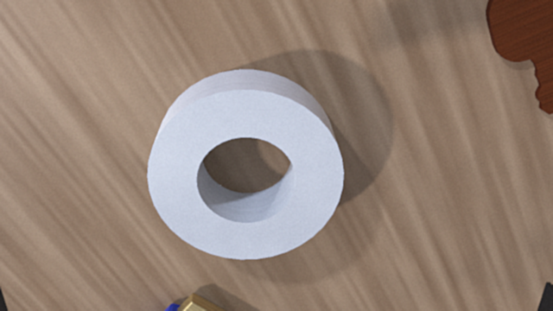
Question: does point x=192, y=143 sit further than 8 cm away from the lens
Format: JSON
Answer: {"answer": true}

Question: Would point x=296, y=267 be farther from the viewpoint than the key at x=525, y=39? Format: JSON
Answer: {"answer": true}

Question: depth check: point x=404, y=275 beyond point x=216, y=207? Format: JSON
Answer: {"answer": true}

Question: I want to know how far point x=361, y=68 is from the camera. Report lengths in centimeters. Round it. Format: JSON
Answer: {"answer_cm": 17}

